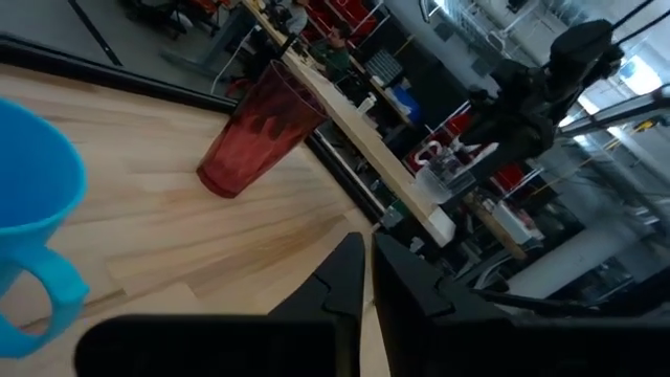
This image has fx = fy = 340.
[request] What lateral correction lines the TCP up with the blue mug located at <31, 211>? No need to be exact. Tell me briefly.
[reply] 0.17 meters left, approximately.
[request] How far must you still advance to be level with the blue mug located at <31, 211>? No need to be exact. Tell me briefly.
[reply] Still 0.07 meters.
